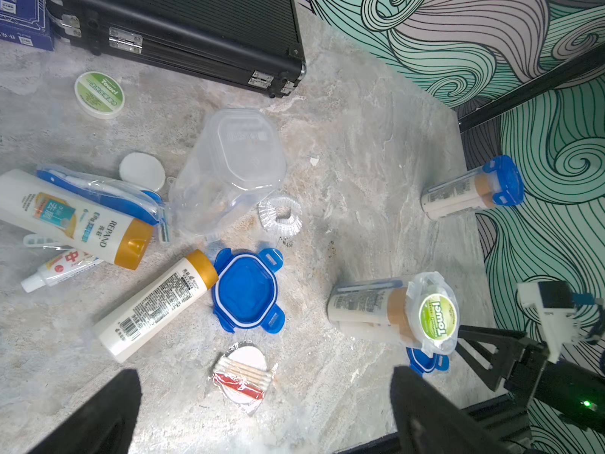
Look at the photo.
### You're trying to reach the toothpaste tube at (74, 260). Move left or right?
Left

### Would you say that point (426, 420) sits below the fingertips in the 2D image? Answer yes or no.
Yes

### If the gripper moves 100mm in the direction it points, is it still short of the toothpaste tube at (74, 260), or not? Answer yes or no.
Yes

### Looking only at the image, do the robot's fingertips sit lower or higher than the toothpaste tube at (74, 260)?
Lower

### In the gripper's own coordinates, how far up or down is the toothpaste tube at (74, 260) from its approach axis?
Down by 38mm

